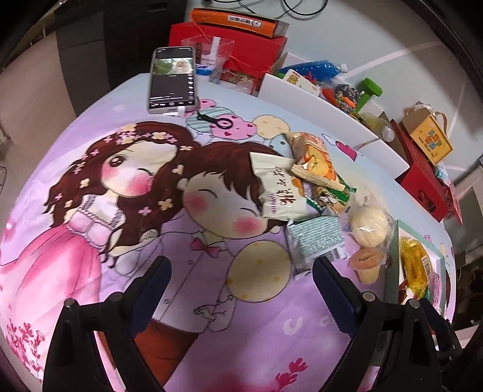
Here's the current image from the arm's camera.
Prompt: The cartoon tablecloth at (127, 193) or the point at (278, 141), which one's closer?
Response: the cartoon tablecloth at (127, 193)

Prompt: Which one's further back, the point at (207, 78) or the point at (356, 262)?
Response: the point at (207, 78)

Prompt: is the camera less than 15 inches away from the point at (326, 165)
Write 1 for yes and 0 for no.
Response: 1

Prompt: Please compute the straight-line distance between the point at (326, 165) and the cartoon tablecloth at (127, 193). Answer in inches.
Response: 8.7 inches

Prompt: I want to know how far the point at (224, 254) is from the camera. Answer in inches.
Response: 6.6 inches

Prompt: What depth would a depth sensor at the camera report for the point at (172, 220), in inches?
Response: 6.6 inches

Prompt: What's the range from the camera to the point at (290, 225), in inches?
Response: 7.0 inches

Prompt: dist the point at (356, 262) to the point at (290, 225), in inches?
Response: 4.3 inches

